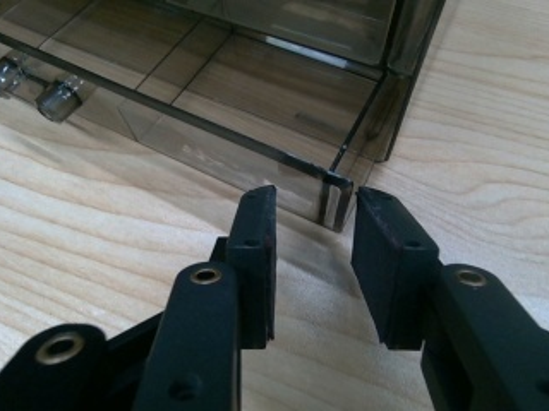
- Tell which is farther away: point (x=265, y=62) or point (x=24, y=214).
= point (x=265, y=62)
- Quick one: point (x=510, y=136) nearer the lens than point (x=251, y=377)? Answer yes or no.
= no
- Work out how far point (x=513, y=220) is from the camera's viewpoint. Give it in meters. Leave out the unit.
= 0.118
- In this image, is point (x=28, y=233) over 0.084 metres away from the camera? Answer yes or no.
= yes
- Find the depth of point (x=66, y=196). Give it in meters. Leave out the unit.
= 0.132
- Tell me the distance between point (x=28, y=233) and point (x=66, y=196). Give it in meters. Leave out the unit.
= 0.017
